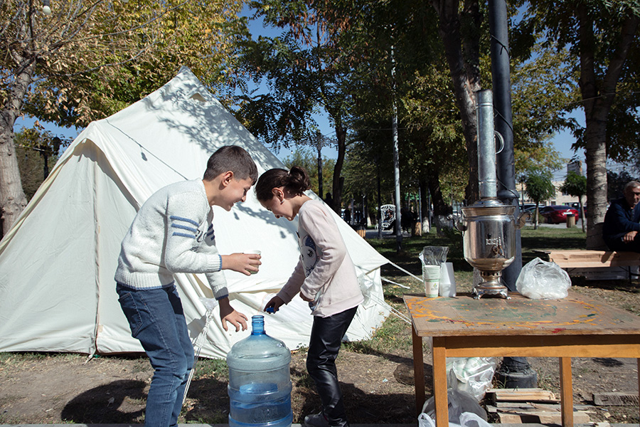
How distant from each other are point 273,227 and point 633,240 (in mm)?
5605

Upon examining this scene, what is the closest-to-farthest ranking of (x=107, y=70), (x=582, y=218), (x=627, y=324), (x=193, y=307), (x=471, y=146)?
(x=627, y=324) < (x=193, y=307) < (x=471, y=146) < (x=107, y=70) < (x=582, y=218)

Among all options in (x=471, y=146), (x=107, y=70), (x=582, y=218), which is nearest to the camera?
(x=471, y=146)

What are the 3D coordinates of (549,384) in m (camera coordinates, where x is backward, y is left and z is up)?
(-3.65, -1.82, -1.35)

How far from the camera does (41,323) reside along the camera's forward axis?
4.74 m

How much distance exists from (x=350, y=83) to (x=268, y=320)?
8.90 metres

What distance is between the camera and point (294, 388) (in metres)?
3.68

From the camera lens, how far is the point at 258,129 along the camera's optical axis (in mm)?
13172

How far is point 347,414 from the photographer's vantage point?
3.28 m

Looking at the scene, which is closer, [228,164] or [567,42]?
[228,164]

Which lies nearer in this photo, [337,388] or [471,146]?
[337,388]

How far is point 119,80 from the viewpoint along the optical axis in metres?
10.2

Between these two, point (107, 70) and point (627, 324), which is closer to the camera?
point (627, 324)

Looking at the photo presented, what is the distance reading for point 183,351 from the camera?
2445mm

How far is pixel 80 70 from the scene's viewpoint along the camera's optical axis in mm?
9250

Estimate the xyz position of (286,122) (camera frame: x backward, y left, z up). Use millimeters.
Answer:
(-13195, 965, 2591)

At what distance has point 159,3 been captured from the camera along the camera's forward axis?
12.6 m

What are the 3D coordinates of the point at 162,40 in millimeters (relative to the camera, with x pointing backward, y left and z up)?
(-8828, 3012, 3297)

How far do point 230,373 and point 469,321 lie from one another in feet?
5.79

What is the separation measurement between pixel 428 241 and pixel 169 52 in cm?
1243

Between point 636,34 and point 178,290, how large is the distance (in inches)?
408

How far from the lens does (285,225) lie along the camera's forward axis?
219 inches

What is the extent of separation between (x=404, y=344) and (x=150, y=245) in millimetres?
3381
